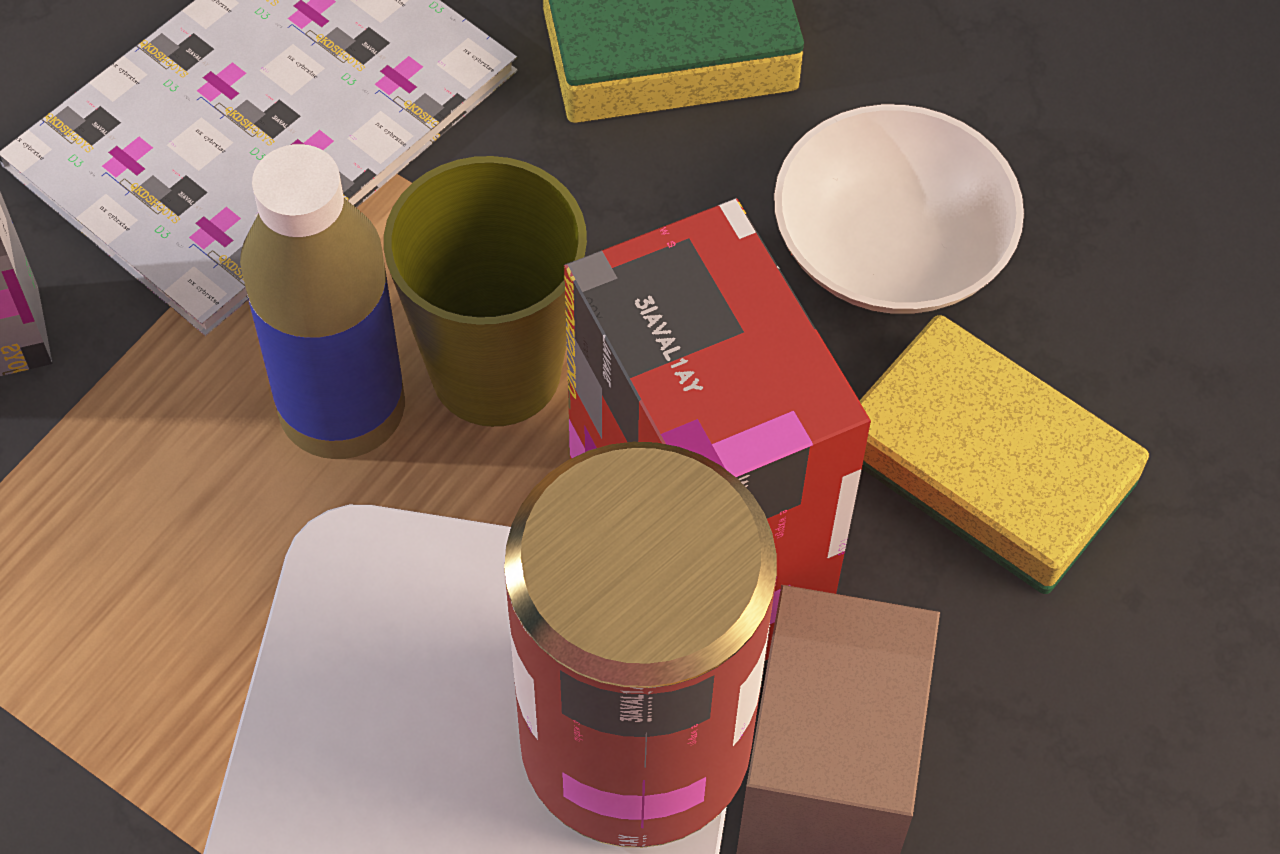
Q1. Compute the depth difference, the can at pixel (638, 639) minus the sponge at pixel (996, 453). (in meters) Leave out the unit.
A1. -0.342

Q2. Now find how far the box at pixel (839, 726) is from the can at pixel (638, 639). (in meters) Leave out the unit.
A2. 0.250

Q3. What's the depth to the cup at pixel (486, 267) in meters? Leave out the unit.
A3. 0.906

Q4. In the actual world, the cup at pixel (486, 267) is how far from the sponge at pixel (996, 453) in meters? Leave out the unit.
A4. 0.214

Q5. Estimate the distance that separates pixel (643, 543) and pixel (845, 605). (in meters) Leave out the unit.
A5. 0.258

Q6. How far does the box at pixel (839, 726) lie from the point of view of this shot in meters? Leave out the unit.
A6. 0.772

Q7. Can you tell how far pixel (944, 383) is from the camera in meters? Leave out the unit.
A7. 0.894

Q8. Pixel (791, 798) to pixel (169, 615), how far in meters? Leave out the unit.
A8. 0.258

